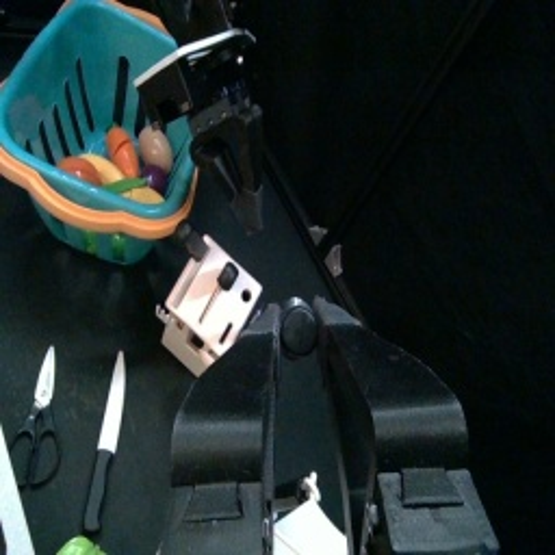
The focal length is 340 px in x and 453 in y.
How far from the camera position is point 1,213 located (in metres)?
0.39

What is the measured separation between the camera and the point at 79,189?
0.992 ft

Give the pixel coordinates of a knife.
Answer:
(109, 426)

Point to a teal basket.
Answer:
[44, 87]

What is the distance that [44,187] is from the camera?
11.62 inches

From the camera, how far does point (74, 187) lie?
30.1 cm
